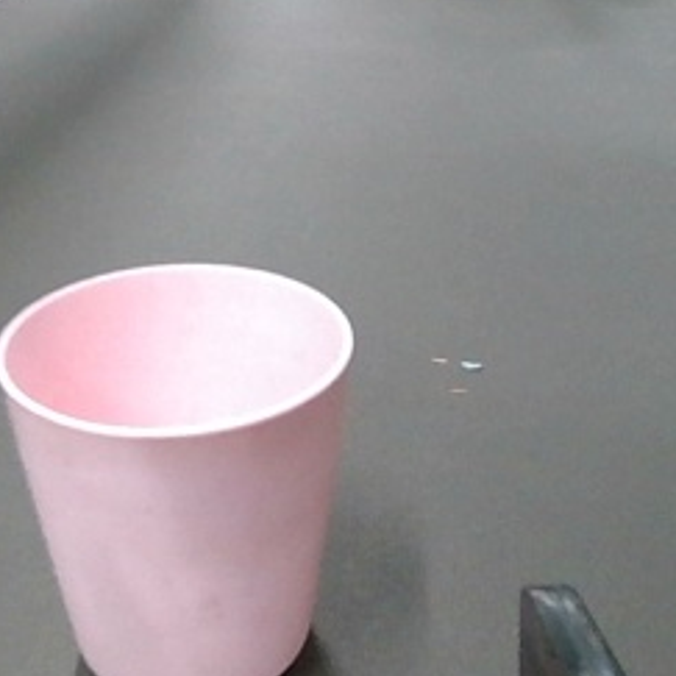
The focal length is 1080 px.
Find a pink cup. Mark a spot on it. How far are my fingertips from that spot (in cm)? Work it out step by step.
Where the fingertips would meet: pixel (216, 666), depth ≈ 16.4 cm
Pink cup: pixel (173, 393), depth ≈ 27.1 cm
Ahead = object depth - fingertip depth = 27.1 - 16.4 = 10.7 cm
Right of the fingertips ≈ -1.7 cm
Down from the fingertips ≈ -2.9 cm
Straight-line distance = √(ahead² + right² + down²) = √(10.7² + (-1.7)² + (-2.9)²) = 11.2 cm
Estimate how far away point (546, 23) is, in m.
0.913
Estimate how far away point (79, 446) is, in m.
0.206
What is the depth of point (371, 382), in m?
0.374
